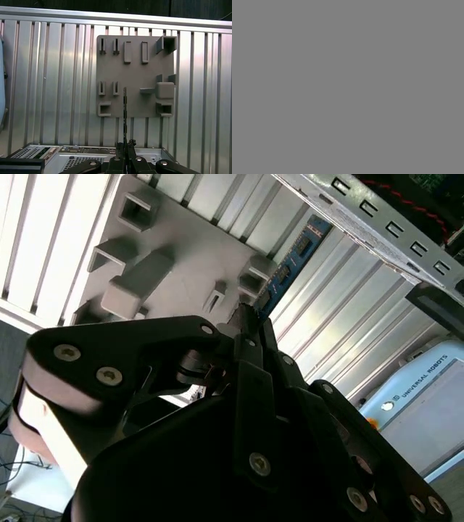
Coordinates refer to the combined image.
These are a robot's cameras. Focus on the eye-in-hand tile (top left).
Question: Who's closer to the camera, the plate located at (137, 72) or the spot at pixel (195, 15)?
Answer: the plate located at (137, 72)

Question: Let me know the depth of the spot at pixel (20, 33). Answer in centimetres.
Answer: 37.8 cm

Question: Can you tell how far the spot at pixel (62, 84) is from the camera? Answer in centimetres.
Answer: 37.9 cm

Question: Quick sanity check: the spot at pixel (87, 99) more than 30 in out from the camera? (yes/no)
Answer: no

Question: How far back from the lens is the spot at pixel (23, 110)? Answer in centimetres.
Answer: 37.2 cm

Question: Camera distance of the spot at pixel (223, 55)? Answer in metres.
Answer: 0.398 m

